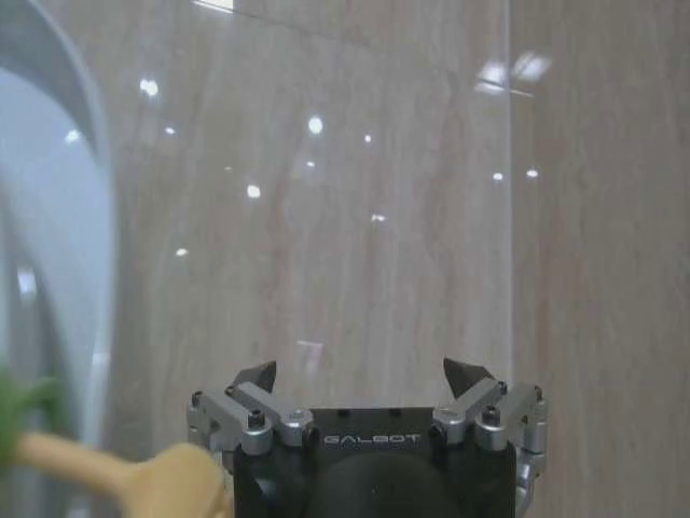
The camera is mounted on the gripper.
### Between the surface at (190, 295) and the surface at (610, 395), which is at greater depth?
the surface at (190, 295)

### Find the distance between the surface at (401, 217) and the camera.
approx. 17.0 in

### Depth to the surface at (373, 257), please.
approx. 16.4 in

